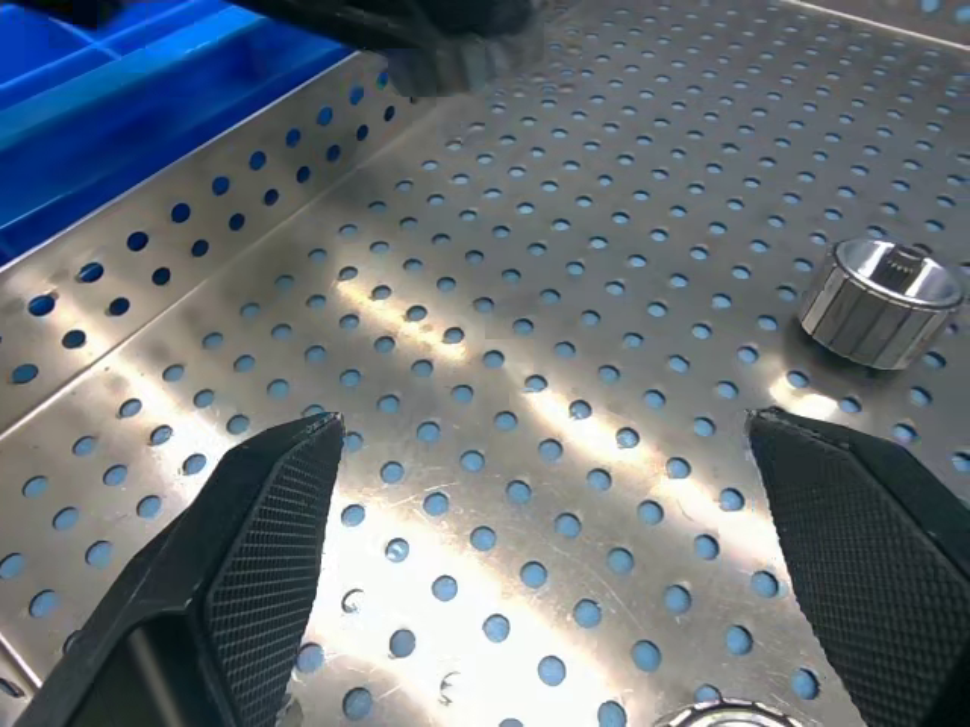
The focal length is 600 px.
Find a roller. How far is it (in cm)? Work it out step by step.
Location: (881, 302)
Endpoints: (847, 358), (914, 247)
Size in pixels = sqrt((914 - 847)^2 + (358 - 247)^2) = 130 px
Physical size ≈ 3.7 cm
Distance from the camera = focal length * physical size / size in pixels = 600 * 3.7 / 130 = 17.1 cm
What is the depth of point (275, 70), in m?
0.21
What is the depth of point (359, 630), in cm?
14.4
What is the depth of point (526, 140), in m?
0.25
